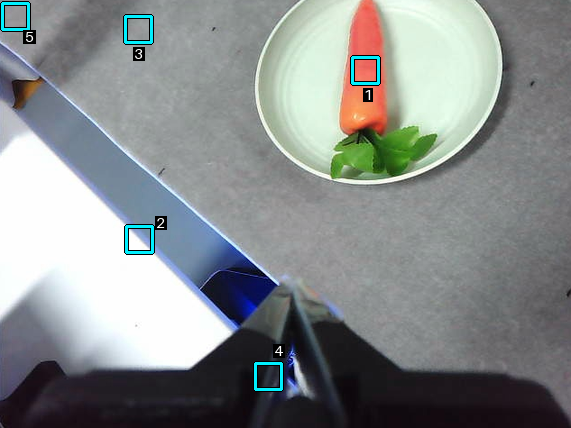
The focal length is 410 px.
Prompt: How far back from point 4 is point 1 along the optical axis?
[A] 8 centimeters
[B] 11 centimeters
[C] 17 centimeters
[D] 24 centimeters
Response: [D] 24 centimeters

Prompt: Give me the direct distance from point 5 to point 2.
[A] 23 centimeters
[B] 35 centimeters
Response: [B] 35 centimeters

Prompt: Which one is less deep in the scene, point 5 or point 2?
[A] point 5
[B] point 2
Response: [B] point 2

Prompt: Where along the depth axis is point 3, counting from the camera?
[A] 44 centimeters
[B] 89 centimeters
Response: [A] 44 centimeters

